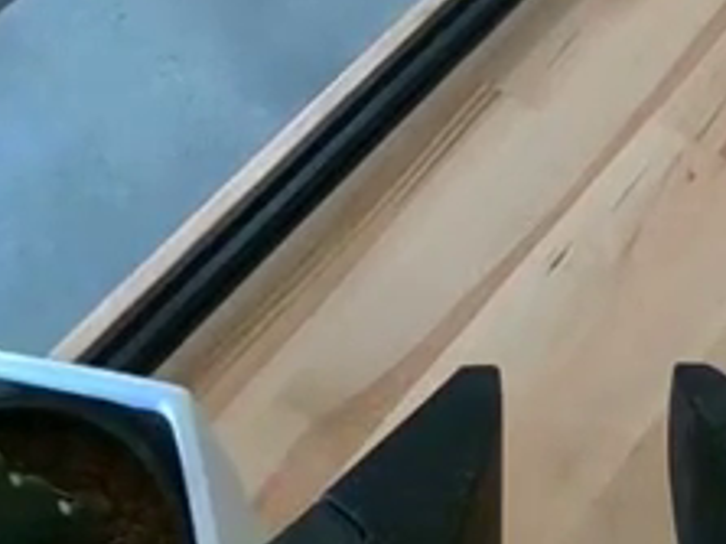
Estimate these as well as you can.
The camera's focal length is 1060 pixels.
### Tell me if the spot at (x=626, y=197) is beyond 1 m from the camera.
No.

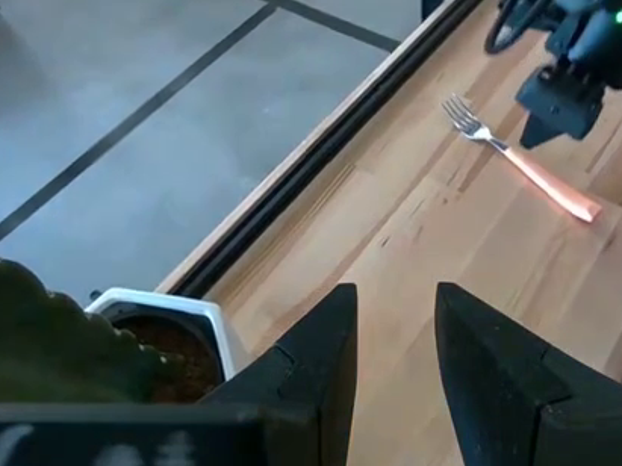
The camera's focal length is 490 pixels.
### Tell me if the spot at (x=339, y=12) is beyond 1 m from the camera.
Yes.

